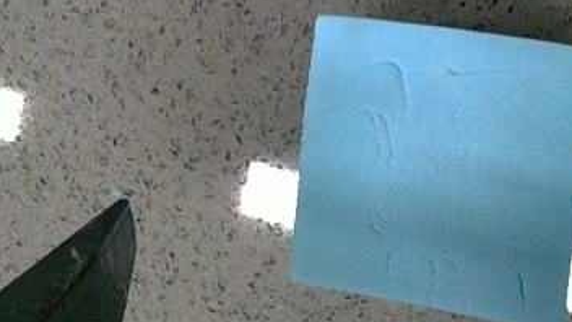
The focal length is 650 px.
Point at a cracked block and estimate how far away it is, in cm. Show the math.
Pixel: (449, 139)
Opposite edges: (419, 305), (465, 31)
Apparent span = sqrt((465 - 419)^2 + (305 - 31)^2) = 278 px
Actual span ≈ 5.3 cm
Distance = focal length * actual span / apparent span = 650 * 5.3 / 278 = 12.4 cm
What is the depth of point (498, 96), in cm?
11.9
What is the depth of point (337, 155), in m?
0.127
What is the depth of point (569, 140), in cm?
11.7
